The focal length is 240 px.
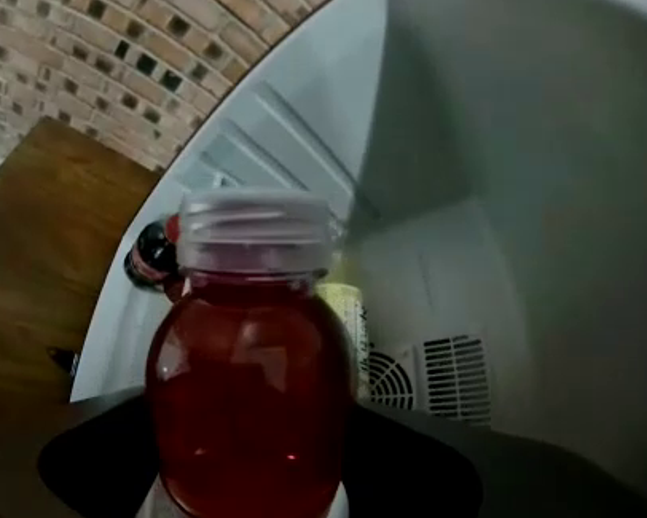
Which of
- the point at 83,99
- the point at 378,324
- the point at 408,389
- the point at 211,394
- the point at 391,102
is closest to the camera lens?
the point at 211,394

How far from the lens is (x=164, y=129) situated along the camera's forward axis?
1.742ft

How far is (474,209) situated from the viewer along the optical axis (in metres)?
0.224

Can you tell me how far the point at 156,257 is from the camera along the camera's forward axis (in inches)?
8.41

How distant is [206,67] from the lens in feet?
1.388

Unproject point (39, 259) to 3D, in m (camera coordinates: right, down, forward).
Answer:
(-0.470, -0.009, 0.226)

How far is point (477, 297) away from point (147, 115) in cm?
77.9

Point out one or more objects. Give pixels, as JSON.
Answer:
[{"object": "white cap", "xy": [255, 231]}]

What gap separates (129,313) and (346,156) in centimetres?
33.0

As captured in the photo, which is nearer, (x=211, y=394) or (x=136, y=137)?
(x=211, y=394)

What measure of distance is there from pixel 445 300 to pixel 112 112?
2.752ft

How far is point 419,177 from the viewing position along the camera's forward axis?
0.724 feet

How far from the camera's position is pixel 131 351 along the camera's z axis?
0.231 m

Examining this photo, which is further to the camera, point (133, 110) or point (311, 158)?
point (133, 110)

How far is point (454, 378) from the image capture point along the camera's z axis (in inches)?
7.11

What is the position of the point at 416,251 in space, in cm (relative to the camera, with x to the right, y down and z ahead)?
(9.5, -0.8, 24.9)

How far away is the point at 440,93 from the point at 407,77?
2.6 cm

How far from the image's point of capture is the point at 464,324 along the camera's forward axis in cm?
19.5
